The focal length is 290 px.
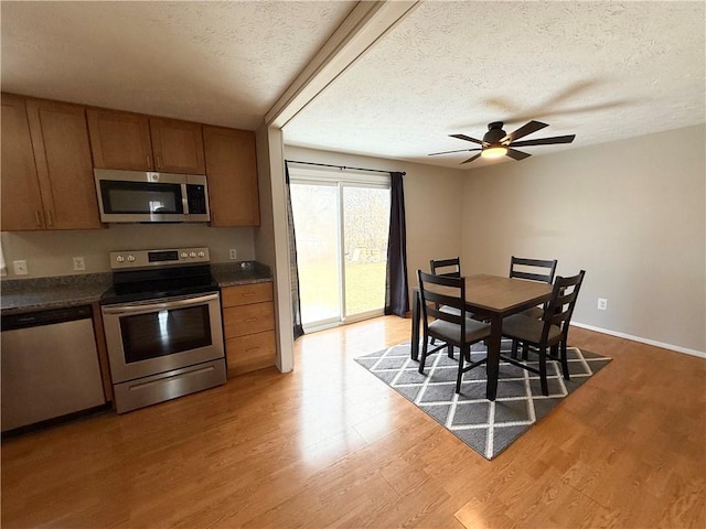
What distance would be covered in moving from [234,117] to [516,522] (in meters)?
3.18

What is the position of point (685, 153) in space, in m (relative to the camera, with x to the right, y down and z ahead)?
(3.30, -1.10, 2.83)

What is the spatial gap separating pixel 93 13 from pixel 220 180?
145cm

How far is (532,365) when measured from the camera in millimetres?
2742

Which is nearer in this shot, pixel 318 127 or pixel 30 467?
pixel 30 467

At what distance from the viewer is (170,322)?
2.25 meters

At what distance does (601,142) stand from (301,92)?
3.58 m

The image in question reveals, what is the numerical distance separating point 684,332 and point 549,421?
2.31 metres

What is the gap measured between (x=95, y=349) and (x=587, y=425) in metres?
3.46

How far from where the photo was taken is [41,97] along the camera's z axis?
1.97m

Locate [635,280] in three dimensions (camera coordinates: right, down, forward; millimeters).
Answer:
(3187, 180, 3221)

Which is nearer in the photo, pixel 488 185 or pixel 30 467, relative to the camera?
pixel 30 467

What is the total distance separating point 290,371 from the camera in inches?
107

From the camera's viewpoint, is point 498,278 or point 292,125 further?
point 498,278

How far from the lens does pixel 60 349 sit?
192 centimetres

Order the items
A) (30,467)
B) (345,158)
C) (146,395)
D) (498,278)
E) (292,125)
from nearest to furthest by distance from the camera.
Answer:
(30,467)
(146,395)
(292,125)
(498,278)
(345,158)

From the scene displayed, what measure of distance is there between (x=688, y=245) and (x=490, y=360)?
261 centimetres

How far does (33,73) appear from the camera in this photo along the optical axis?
1.66m

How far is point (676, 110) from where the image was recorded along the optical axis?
240 cm

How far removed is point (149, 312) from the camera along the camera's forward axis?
2.13 meters

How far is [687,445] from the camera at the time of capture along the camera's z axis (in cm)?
176

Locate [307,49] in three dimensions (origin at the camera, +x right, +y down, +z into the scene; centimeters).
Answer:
(-24, -112, 149)

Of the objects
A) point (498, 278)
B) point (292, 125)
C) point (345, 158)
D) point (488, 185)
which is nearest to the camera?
point (292, 125)
